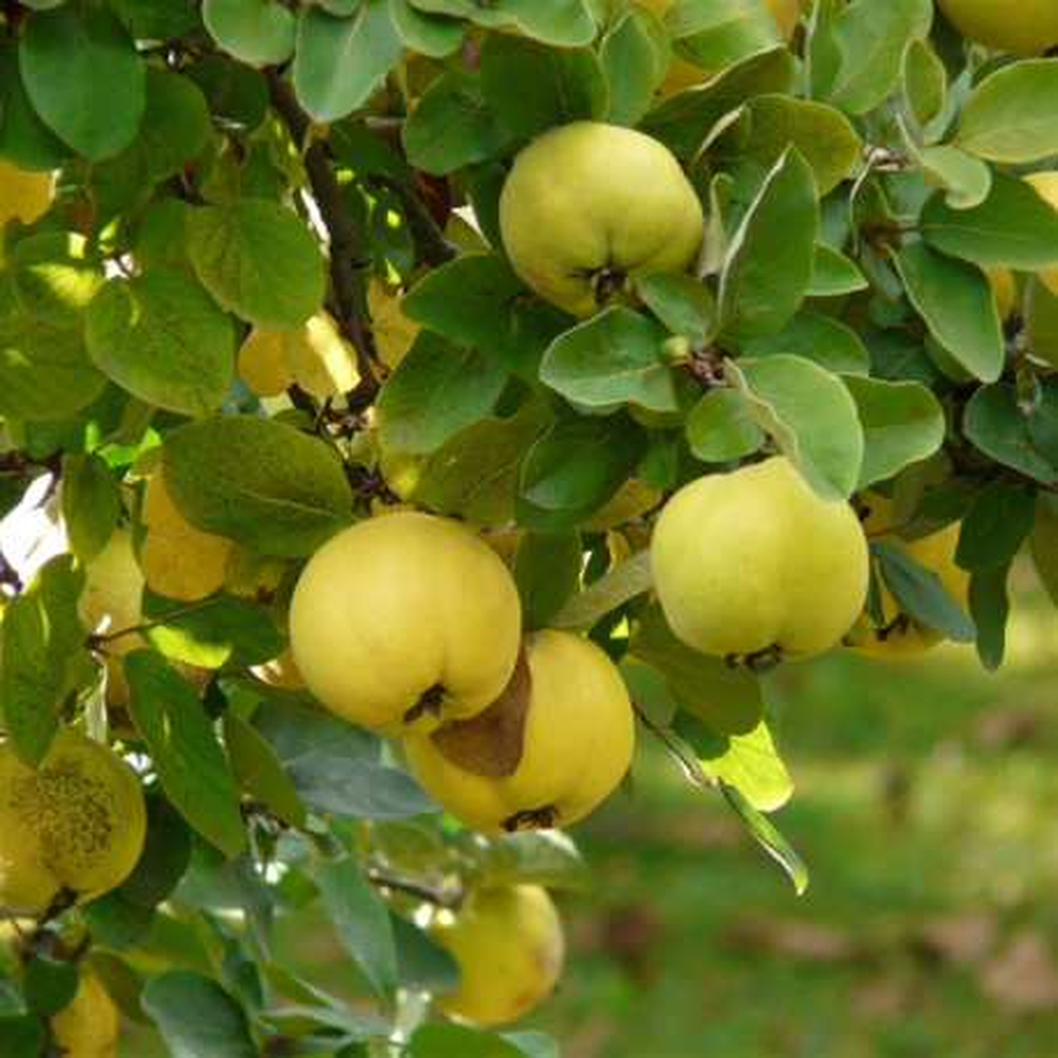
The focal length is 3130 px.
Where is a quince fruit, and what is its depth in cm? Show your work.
Location: (405, 622)
Edge pixels: (289, 627), (520, 617)
Span in the image = sqrt((520 - 289)^2 + (627 - 617)^2) = 231 px
Real span ≈ 7.5 cm
Distance = focal length * real span / span in the image = 3130 * 7.5 / 231 = 101.6 cm
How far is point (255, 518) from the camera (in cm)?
106.9
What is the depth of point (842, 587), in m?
0.993
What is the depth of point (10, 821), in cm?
115.5
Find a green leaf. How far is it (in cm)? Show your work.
Location: (183, 749)
Edge pixels: (137, 650), (234, 855)
Span in the image = sqrt((234 - 137)^2 + (855 - 650)^2) = 227 px
Real span ≈ 8.2 cm
Distance = focal length * real span / span in the image = 3130 * 8.2 / 227 = 113.1 cm
